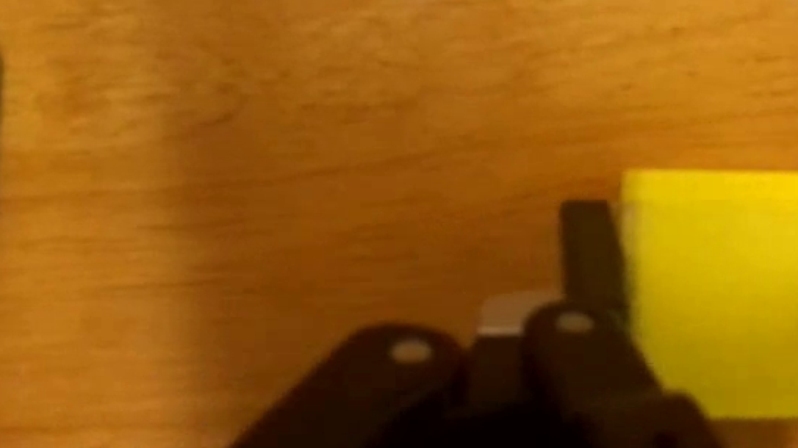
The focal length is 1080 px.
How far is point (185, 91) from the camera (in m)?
0.184
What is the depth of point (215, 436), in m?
0.183
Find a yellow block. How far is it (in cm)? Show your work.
Position in the image: (729, 298)
Endpoints: (727, 171), (727, 419)
Span in the image = 419 − 171 = 248 px
True span ≈ 3.6 cm
Distance = focal length × true span / span in the image = 1080 × 3.6 / 248 = 15.7 cm
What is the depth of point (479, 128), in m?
0.184
